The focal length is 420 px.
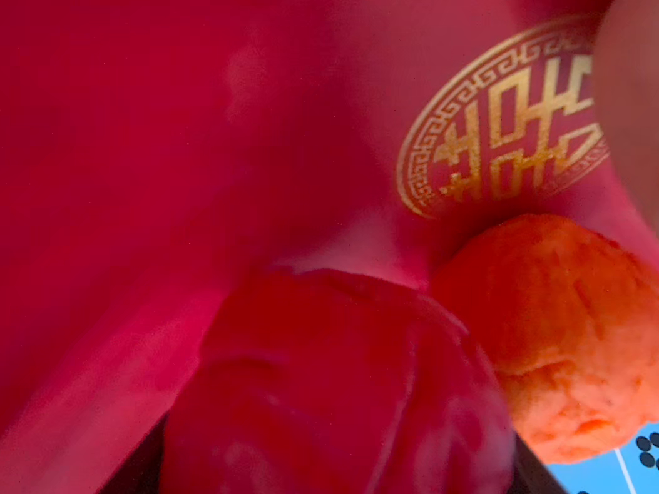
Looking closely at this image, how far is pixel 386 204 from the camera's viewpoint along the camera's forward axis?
0.331 ft

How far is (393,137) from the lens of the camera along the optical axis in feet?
0.277

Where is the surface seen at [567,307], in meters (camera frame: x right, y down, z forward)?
(0.054, 0.012, 0.100)

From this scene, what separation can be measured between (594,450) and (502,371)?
41 mm

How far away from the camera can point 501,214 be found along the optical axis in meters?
0.119

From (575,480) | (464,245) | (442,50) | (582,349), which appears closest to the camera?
(442,50)

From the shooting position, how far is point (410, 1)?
0.060 meters

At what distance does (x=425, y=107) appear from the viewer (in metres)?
0.081

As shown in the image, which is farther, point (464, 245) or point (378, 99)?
point (464, 245)

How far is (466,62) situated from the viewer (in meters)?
0.074

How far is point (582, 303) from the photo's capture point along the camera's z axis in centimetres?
10.1

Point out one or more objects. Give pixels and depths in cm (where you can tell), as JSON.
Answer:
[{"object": "red flower-shaped plate", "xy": [15, 87]}, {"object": "orange", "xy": [580, 333], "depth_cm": 9.9}]

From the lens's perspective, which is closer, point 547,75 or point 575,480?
point 547,75

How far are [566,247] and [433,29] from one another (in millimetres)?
65

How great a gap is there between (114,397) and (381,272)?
74 mm

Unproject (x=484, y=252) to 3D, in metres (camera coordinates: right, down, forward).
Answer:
(0.041, 0.001, 0.114)

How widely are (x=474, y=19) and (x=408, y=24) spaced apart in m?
0.012

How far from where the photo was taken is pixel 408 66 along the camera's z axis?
7.1 centimetres
